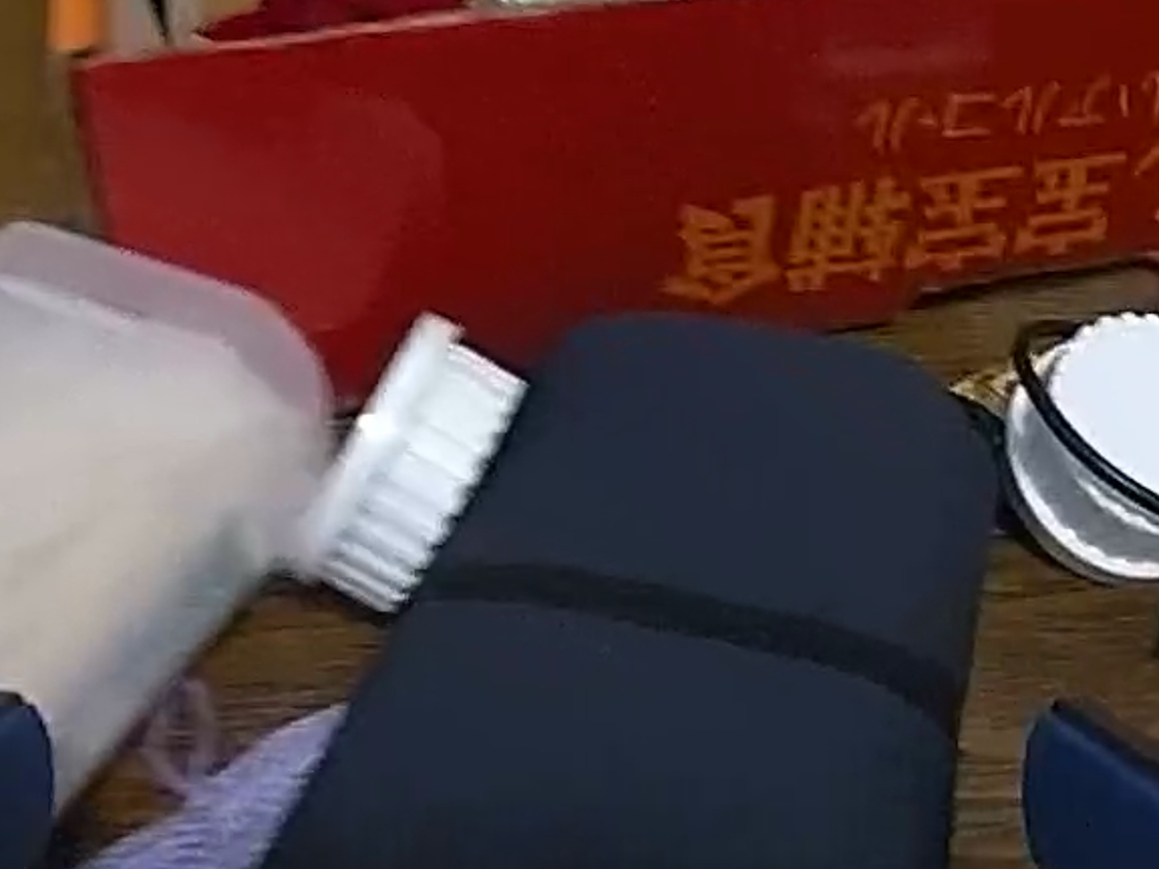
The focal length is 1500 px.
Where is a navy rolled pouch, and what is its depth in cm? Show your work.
Location: (642, 676)
Endpoints: (348, 702), (953, 775)
Apparent size = √((953 − 348)² + (775 − 702)²) = 609 px
Actual size ≈ 6.9 cm
Distance = focal length × actual size / apparent size = 1500 × 6.9 / 609 = 17.0 cm
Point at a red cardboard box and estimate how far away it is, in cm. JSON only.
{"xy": [844, 133], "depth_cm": 22.9}
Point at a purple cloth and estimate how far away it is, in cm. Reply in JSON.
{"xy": [159, 867], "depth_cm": 17.0}
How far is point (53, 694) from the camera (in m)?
0.161
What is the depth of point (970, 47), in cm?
22.4
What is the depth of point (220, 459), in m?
0.188
